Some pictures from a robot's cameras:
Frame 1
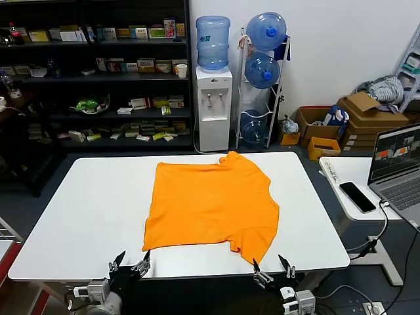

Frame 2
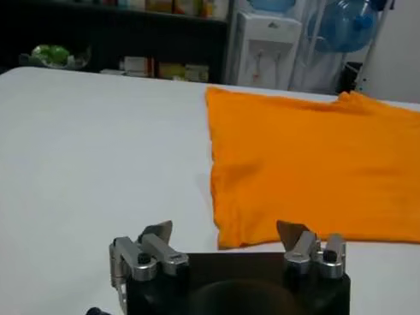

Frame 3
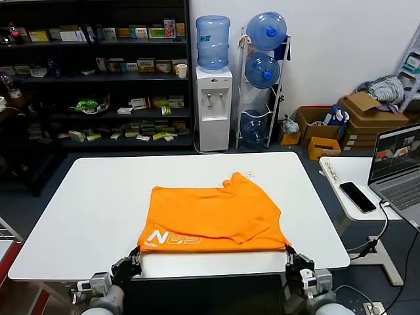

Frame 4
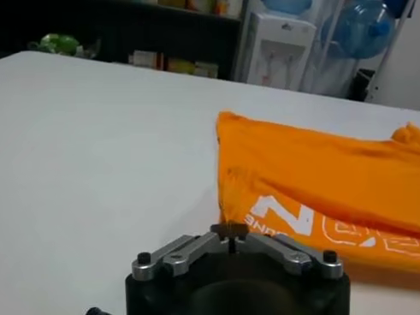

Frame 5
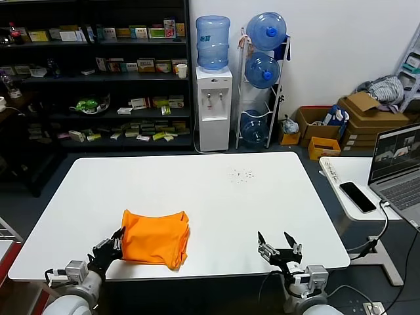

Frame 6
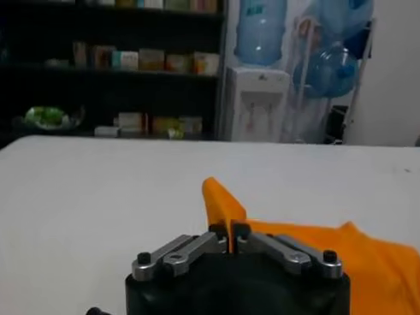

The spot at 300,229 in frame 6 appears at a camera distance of 33.5 centimetres.
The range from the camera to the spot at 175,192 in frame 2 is 34.1 centimetres.
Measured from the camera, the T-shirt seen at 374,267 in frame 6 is 29.1 centimetres away.
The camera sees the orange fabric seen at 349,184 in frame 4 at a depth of 36.6 centimetres.
